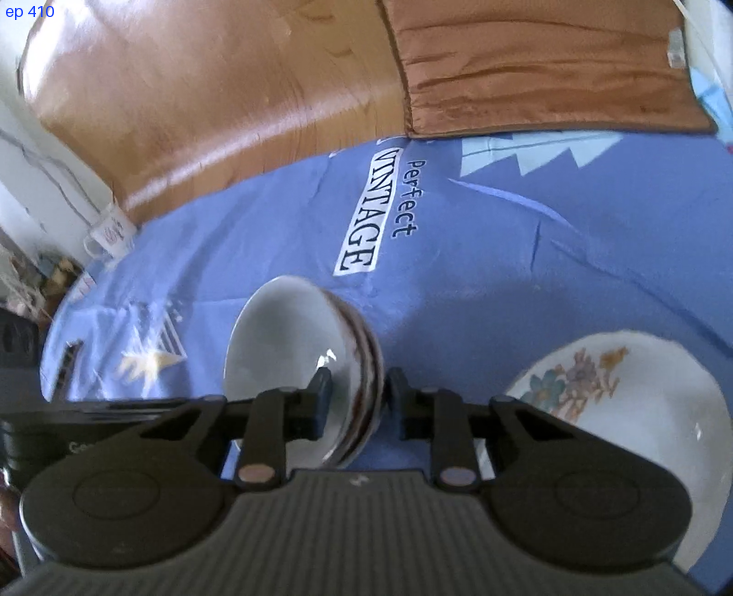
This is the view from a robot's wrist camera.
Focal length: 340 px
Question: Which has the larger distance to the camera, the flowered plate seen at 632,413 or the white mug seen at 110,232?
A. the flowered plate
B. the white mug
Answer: B.

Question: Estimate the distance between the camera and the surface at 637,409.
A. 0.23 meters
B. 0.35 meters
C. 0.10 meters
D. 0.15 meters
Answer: C.

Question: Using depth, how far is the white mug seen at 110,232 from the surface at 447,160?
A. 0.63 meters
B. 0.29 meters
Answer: A.

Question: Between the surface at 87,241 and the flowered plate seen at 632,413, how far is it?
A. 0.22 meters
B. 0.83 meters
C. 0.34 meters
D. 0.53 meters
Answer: B.

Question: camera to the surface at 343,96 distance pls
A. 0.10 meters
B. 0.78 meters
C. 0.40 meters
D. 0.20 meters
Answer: C.

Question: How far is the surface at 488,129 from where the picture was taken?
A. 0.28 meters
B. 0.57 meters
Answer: A.

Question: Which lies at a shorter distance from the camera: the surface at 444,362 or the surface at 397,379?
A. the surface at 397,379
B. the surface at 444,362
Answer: A.

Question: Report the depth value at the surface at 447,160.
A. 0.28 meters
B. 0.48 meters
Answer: A.

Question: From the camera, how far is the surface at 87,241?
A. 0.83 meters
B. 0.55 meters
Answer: B.

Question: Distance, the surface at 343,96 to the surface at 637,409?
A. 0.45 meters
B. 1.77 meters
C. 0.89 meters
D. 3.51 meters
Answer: A.

